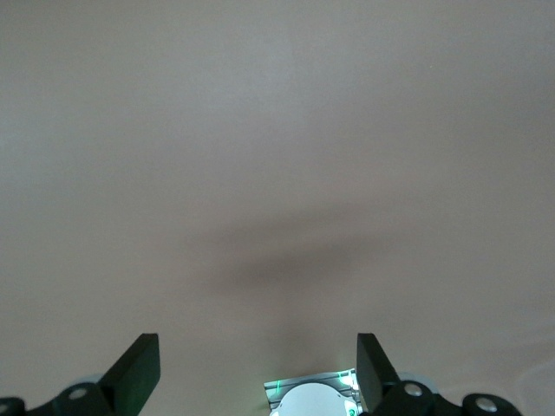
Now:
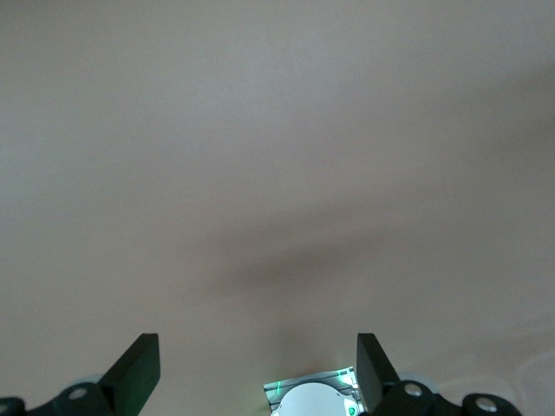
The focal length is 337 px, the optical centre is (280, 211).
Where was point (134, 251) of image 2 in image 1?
[140, 244]
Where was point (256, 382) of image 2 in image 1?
[256, 381]
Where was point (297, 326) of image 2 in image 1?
[300, 326]
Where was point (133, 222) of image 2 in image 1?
[141, 214]
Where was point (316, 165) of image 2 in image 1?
[328, 165]
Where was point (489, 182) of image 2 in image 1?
[499, 189]
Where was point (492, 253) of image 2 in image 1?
[498, 260]
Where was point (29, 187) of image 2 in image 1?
[37, 175]
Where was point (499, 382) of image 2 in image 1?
[499, 390]
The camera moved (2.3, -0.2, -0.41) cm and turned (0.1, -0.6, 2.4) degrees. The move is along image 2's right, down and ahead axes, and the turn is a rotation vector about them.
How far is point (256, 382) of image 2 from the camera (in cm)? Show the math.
Same point in image 1: (256, 381)
Lens distortion: small
With the camera's turn undone = (256, 381) rotated by (-0.1, 0.6, -2.4) degrees = (267, 382)
Shift in x = 267 - 256 = 11 px
Pixels from centre = 267 - 280 = -13 px
Depth = (focal length * move right - pixels from centre * move ahead) / shift = (337 * 2.3 - (-13) * (-0.41)) / 11 = (775.1 - 5.33) / 11 = 769.77 / 11 = 70.0 cm
